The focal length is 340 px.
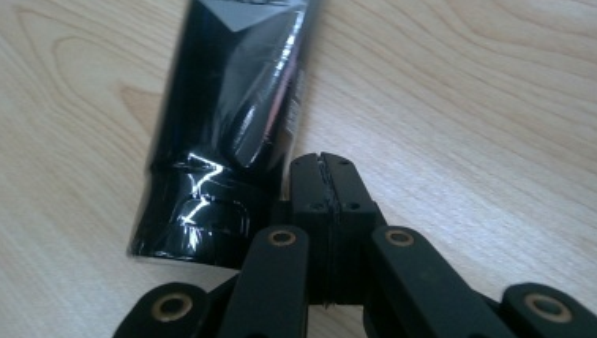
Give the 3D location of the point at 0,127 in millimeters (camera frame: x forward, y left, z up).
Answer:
(135, 122, 17)

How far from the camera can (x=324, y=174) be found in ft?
0.307

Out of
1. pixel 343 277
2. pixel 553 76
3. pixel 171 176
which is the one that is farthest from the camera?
pixel 553 76

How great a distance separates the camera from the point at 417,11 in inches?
5.23

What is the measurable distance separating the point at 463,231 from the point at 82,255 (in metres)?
0.132

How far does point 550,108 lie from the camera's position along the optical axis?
0.120 metres

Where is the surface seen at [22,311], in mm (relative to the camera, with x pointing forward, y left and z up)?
(117, 97, -50)

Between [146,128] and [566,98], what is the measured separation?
0.152 m

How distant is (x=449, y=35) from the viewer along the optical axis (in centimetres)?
12.9

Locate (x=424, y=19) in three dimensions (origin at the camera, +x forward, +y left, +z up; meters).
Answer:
(0.132, -0.048, 0.058)

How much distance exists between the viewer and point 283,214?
86 mm

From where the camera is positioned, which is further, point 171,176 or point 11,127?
point 11,127

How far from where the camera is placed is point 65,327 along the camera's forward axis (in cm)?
11.5

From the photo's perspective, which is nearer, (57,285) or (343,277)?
(343,277)

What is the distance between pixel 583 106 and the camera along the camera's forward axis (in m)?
0.119

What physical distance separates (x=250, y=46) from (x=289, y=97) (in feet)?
0.066

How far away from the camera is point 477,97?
0.403 ft

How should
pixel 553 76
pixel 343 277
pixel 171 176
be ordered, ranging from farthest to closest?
1. pixel 553 76
2. pixel 171 176
3. pixel 343 277

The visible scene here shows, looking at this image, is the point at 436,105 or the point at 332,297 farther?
the point at 436,105

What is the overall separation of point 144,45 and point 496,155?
14.1 centimetres

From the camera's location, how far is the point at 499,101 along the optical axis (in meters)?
0.122

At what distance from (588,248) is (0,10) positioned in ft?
0.820
